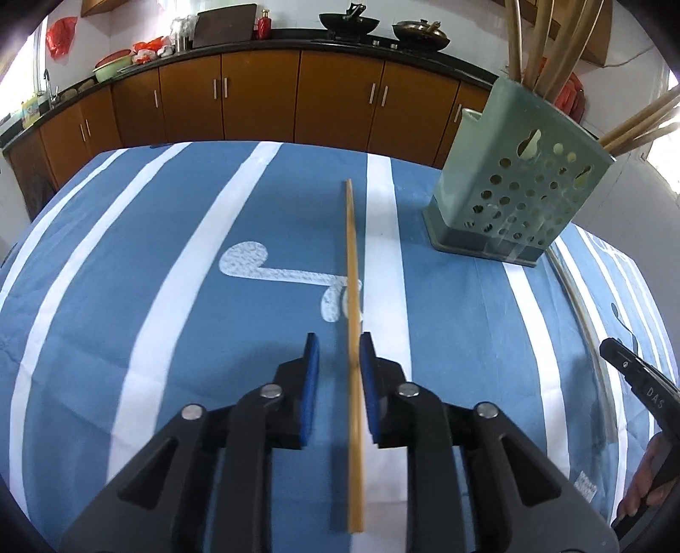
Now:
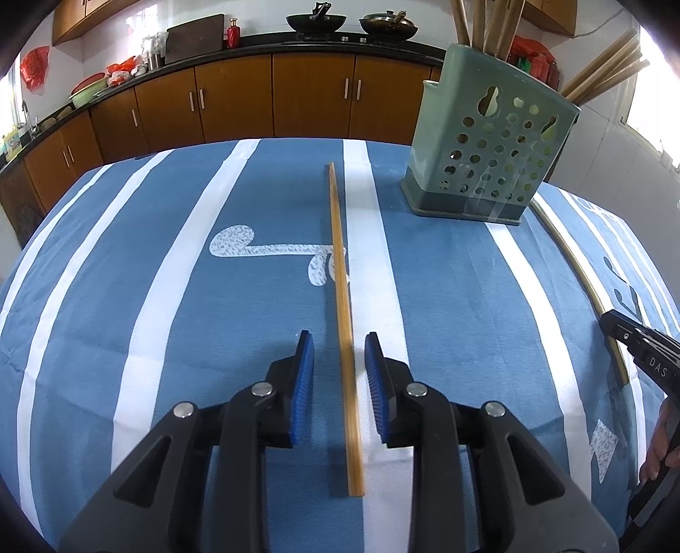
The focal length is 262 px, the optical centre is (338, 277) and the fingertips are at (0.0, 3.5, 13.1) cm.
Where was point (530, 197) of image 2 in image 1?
[551, 241]
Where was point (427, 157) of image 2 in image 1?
[457, 192]
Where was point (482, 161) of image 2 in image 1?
[511, 203]
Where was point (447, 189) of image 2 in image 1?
[471, 227]
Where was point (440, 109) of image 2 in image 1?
[477, 144]
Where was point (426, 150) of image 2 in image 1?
[457, 184]
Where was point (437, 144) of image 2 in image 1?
[469, 182]
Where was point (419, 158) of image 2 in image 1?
[447, 190]
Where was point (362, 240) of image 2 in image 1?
[379, 273]
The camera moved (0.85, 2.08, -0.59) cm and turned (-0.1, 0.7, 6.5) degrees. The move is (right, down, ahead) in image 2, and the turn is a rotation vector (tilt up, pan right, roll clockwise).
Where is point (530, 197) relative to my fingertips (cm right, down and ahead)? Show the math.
In image 1: (551, 241)
Lens distortion: too large to triangulate
Estimated depth ≈ 19.8 cm
Right of the camera ≈ 18.9 cm
Down from the camera ≈ -7.9 cm
Offset = (right, down, depth) - fingertips = (18.9, -7.9, 19.8) - (0.0, 3.5, 13.1) = (18.9, -11.4, 6.7) cm
Between the fingers? no
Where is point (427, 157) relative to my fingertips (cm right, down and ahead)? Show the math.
In image 1: (457, 192)
Lens distortion: too large to triangulate
Estimated depth ≈ 17.9 cm
Right of the camera ≈ 6.9 cm
Down from the camera ≈ -9.3 cm
Offset = (right, down, depth) - fingertips = (6.9, -9.3, 17.9) - (0.0, 3.5, 13.1) = (6.9, -12.8, 4.8) cm
Between the fingers? no
